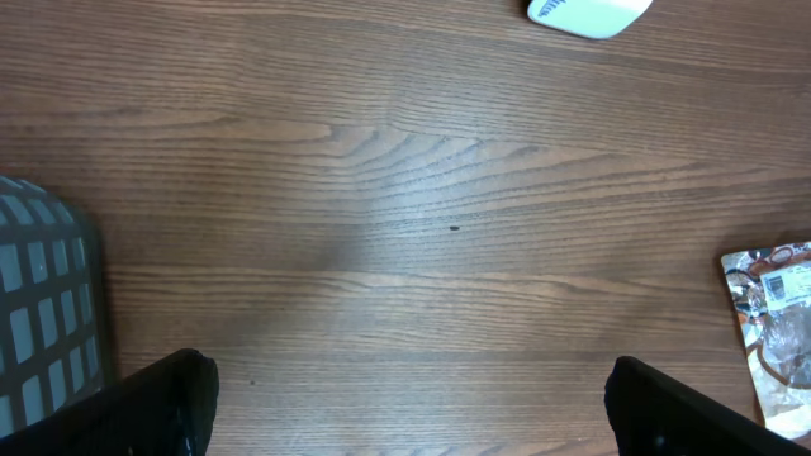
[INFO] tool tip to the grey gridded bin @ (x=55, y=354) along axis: 10 cm.
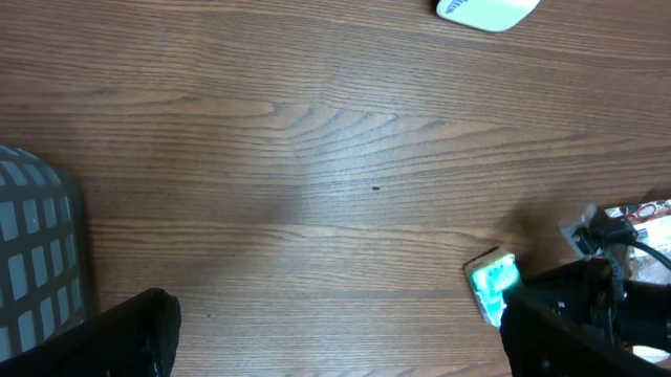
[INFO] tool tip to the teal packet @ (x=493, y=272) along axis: 23 cm.
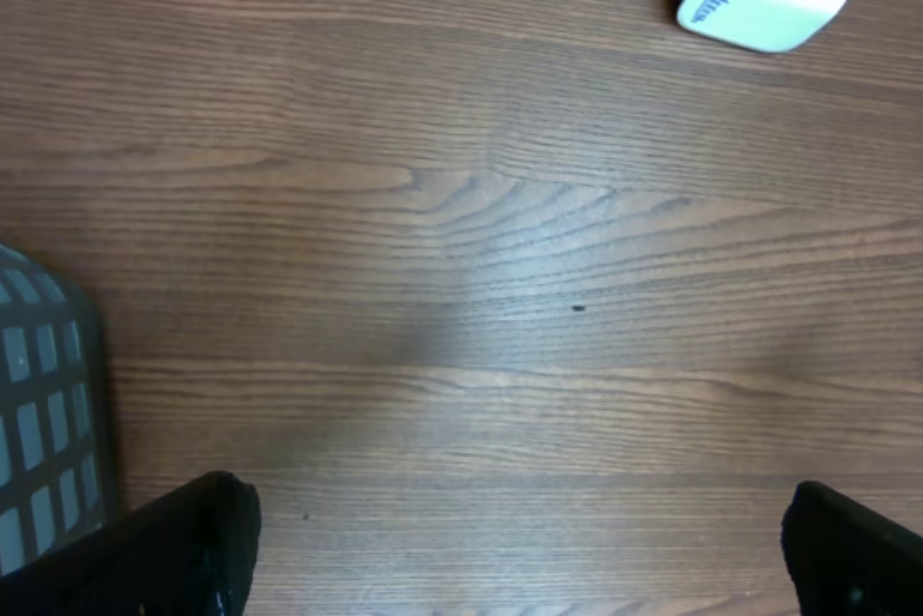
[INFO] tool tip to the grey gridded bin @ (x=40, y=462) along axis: 11 cm.
